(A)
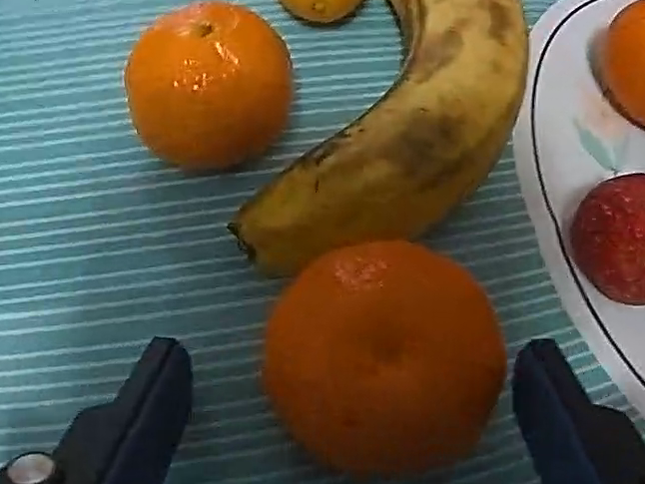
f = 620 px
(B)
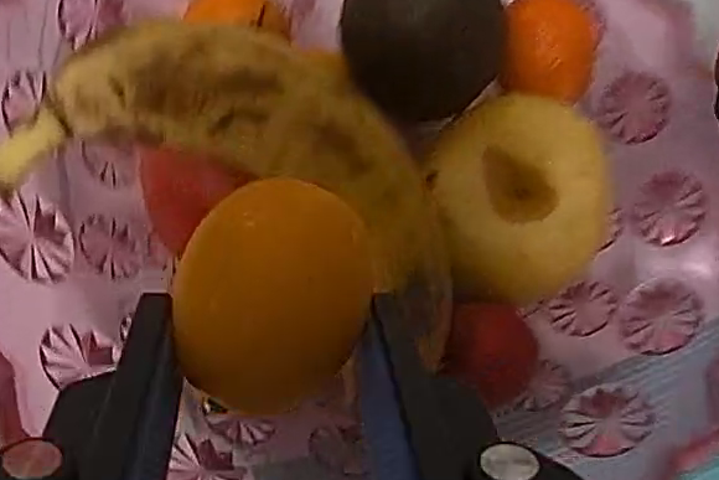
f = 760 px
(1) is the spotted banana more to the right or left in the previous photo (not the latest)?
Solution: right
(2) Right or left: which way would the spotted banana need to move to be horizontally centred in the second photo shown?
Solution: right
